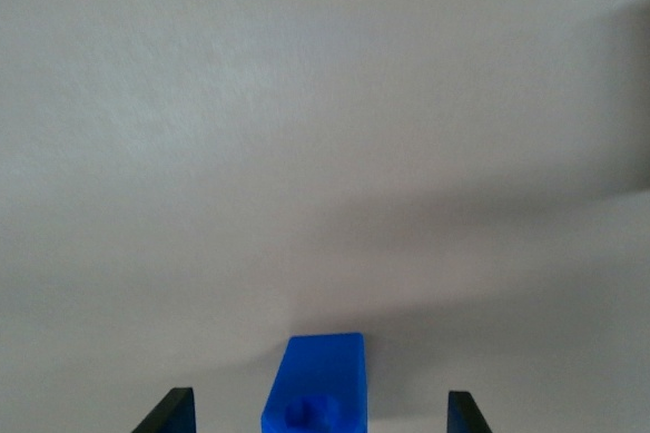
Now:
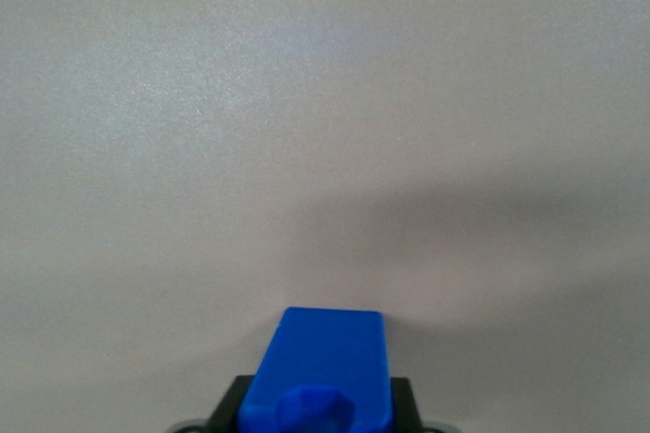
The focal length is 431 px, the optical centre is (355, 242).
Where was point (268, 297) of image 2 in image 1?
[287, 322]
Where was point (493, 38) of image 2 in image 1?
[454, 138]
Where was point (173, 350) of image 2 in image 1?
[213, 361]
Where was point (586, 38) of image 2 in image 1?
[521, 139]
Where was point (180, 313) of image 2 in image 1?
[220, 333]
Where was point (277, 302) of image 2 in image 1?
[294, 326]
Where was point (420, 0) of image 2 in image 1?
[401, 111]
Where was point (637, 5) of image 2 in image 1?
[557, 117]
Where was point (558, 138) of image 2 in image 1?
[502, 209]
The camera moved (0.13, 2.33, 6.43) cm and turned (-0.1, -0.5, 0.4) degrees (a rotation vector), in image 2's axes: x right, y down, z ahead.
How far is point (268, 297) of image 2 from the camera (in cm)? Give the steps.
Match in image 1: (287, 322)
Lens distortion: small
Without the rotation = (287, 322) rotated by (0.1, 0.5, -0.4) degrees = (291, 322)
Disparity in y = 322 - 297 = 25 px
Pixels from centre = 322 - 242 = 80 px
Depth = (focal length * move down - pixels from centre * move ahead) / disparity = (431 * 2.33 - 80 * 6.43) / 25 = (1004.23 - 514.4) / 25 = 489.83 / 25 = 19.6 cm
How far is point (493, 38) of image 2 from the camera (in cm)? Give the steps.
Match in image 1: (454, 138)
Lens distortion: small
Without the rotation = (454, 138) rotated by (0.1, 0.5, -0.4) degrees = (457, 136)
Disparity in y = 136 - 38 = 98 px
Pixels from centre = 136 - 242 = -106 px
Depth = (focal length * move down - pixels from centre * move ahead) / disparity = (431 * 2.33 - (-106) * 6.43) / 98 = (1004.23 - (-681.58)) / 98 = 1685.81 / 98 = 17.2 cm
